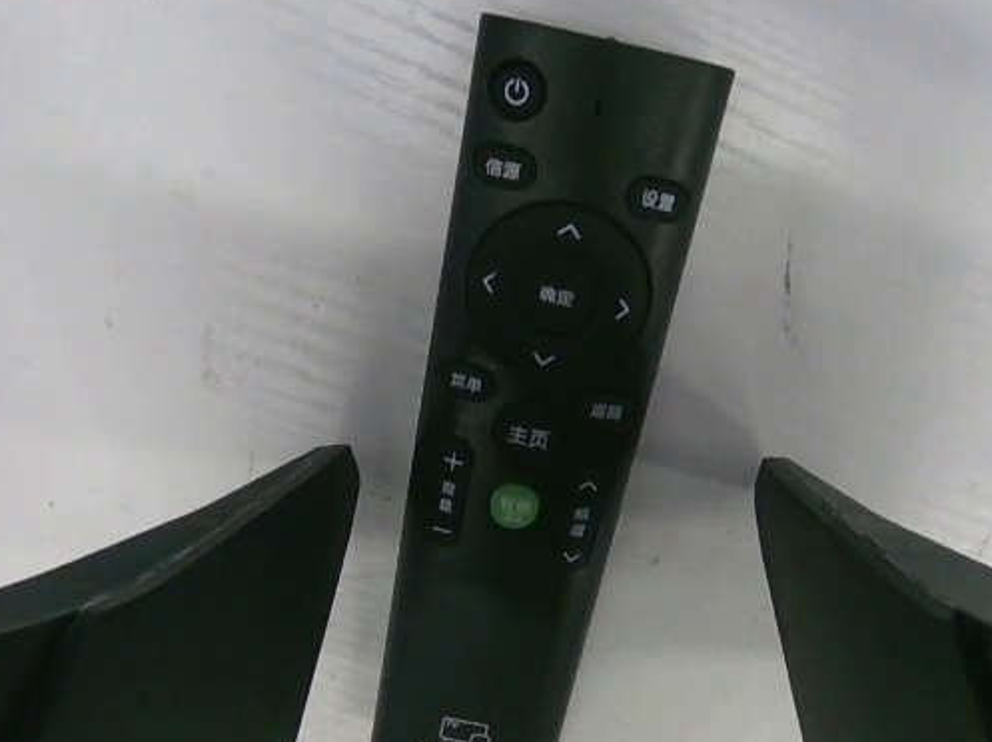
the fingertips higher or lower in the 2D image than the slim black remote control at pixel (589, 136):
lower
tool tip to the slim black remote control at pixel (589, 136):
0.06m
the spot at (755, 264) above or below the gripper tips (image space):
above
